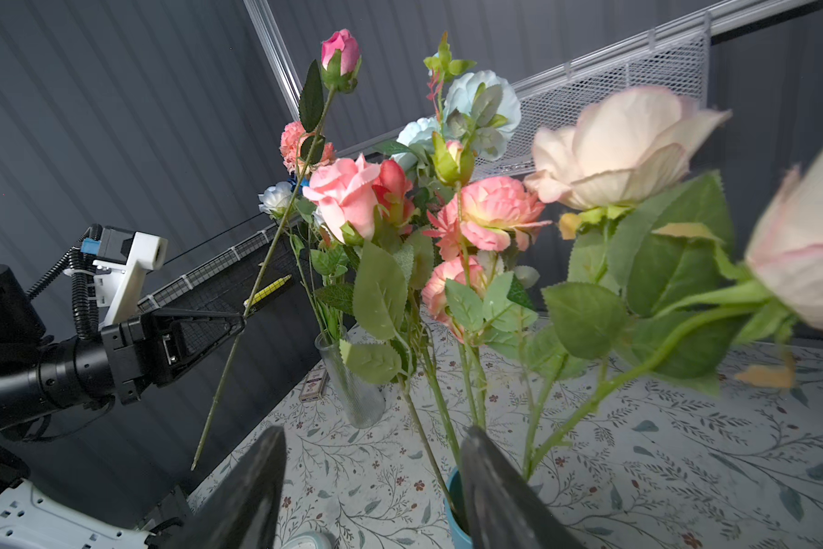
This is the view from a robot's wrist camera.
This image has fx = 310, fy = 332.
Put a dot at the midpoint of the bright pink rose near [339, 189] and the flower near [611, 161]: is the bright pink rose near [339, 189] to the dot's left or right?
A: left
B: right
A

Would a small pan to the right move the green leaf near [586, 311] closer to the edge of the picture?
A: yes
B: no
B

If a person described the flower near [611, 161] as being to the left of the bright pink rose near [339, 189] here, did they make an error?
A: yes
B: no
A

Counting pixel columns from the left edge, does the green leaf come after the middle column?
A: yes
B: no
A

A caption banner slides in from one edge of the photo. From which edge, bottom or top, must it come to cover the green leaf before the bright pink rose near [339, 189]?
A: bottom
B: top
A

